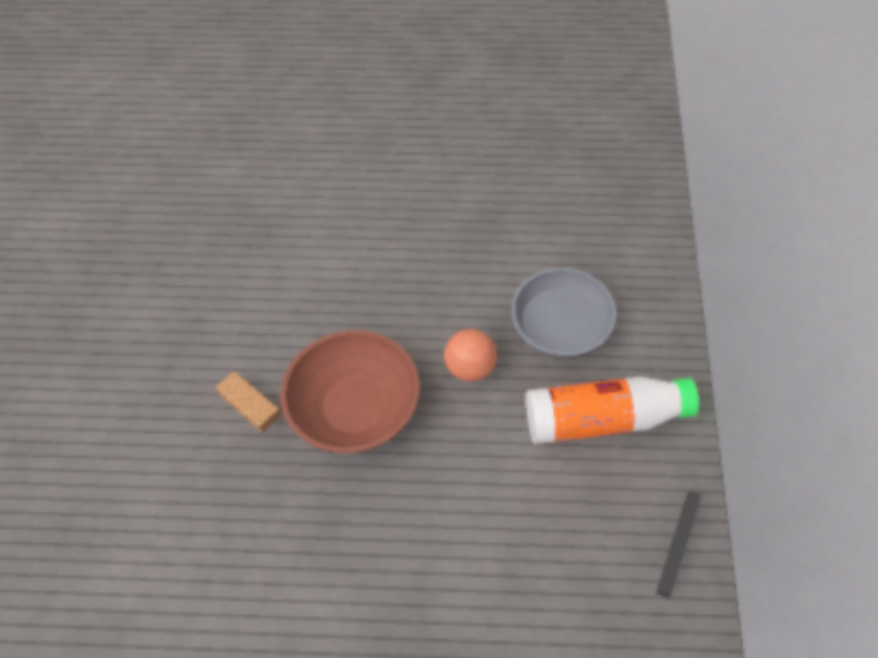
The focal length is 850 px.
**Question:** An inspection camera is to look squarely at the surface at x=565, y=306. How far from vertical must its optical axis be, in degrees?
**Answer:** About 0 deg

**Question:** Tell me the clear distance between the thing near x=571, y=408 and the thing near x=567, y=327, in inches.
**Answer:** About 1.2 in

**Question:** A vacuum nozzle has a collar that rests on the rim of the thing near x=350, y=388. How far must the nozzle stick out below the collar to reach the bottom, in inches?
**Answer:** About 1.1 in

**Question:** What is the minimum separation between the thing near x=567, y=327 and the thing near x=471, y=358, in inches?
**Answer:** About 1.0 in

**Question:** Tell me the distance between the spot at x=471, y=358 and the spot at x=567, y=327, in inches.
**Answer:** About 4.0 in

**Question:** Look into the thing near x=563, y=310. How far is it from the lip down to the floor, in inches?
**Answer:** About 0.7 in

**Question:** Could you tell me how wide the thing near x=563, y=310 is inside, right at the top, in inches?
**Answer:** About 3.3 in

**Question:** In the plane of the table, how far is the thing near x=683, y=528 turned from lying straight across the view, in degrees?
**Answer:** About 66 deg

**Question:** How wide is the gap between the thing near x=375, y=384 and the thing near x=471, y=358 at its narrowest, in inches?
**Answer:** About 1.0 in

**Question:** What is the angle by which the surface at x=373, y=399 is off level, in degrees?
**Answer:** About 2 deg

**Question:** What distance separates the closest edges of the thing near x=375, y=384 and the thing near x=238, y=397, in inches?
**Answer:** About 0.4 in

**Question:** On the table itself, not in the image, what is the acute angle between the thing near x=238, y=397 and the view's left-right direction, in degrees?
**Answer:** About 42 deg

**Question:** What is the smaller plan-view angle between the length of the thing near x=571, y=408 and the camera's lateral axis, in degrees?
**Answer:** About 7 deg

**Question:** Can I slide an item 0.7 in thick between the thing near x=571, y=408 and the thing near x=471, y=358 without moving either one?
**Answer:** Yes

